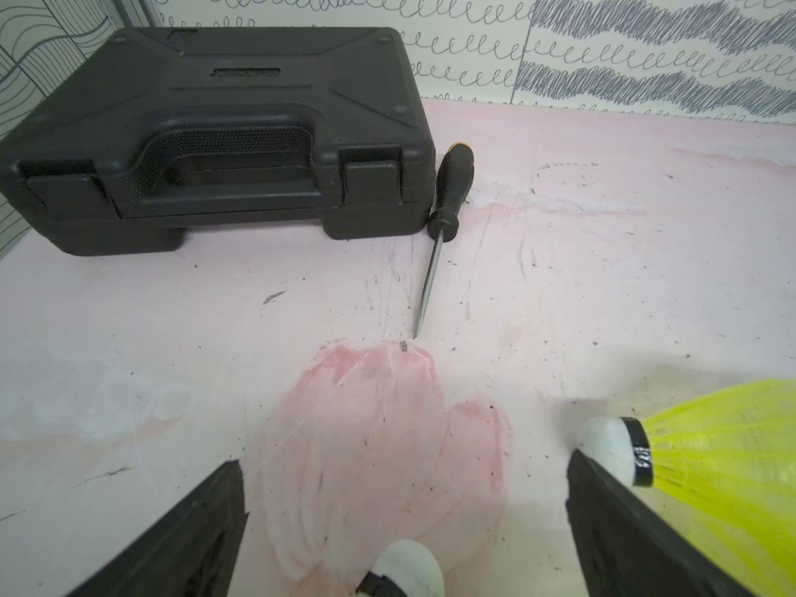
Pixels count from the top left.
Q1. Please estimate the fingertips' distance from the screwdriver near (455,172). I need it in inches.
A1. approximately 7.8 inches

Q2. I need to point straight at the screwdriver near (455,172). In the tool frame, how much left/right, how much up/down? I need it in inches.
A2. right: 1.4 inches, up: 2.0 inches

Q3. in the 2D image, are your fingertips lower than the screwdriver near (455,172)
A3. yes

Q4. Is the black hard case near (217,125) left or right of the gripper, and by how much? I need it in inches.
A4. left: 4.3 inches

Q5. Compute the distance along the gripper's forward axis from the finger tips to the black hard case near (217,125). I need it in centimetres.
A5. approximately 14.9 centimetres

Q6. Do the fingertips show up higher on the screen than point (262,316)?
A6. no

